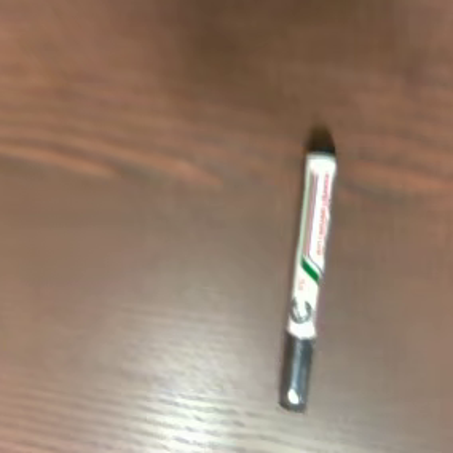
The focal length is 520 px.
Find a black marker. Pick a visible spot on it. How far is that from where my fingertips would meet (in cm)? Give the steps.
Where the fingertips would meet: at (222, 350), depth ≈ 9.5 cm
Black marker: at (321, 160), depth ≈ 27.0 cm
Forward = object depth − fingertip depth = 27.0 − 9.5 = 17.5 cm
Right of the fingertips ≈ 4.9 cm
Down from the fingertips ≈ -3.7 cm
Total distance = √(forward² + right² + down²) = √(17.5² + 4.9² + (-3.7)²) = 18.5 cm
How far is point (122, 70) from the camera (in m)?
0.298
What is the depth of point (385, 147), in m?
0.286
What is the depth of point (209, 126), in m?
0.292
